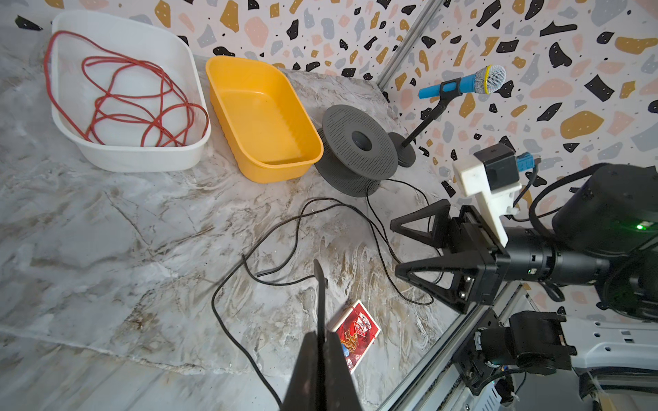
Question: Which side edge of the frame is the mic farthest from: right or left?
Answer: left

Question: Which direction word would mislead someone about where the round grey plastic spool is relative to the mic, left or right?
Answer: right

